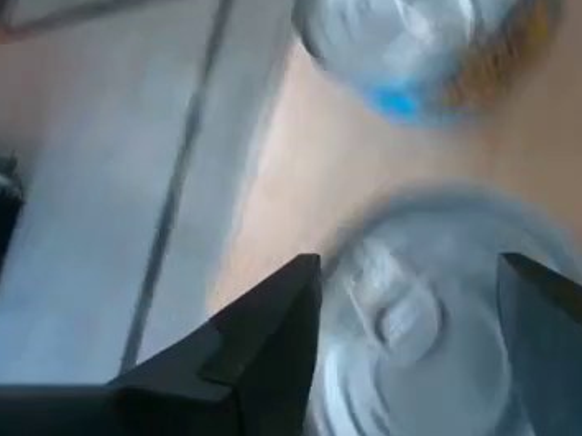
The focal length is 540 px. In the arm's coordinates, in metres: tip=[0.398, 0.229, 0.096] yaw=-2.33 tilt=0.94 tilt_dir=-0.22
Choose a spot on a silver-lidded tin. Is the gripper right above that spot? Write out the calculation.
Silver-lidded tin: at (429, 366)
Going straight down, the gripper lands at: (462, 298)
Offset right in the picture ~ -0.010 m
Offset up in the picture ~ -0.014 m
Picture right, in the arm's axes = (cos(yaw), sin(yaw)) = (cos(-2.33), sin(-2.33)) = (-0.688, -0.725)
Picture up, in the arm's axes = (-sin(yaw), cos(yaw)) = (0.725, -0.688)
Move = offset right * picture right + offset up * picture up = -0.010 * (-0.688, -0.725) + (-0.014) * (0.725, -0.688) = (-0.003, 0.017) m
Goal = tip + move = (0.398, 0.229) + (-0.003, 0.017) = (0.395, 0.246) m
Length of the move = sqrt((-0.003)**2 + 0.017**2) = 0.017 m
Lined up (within 0.02 m)? 0.017 < 0.02, so yes
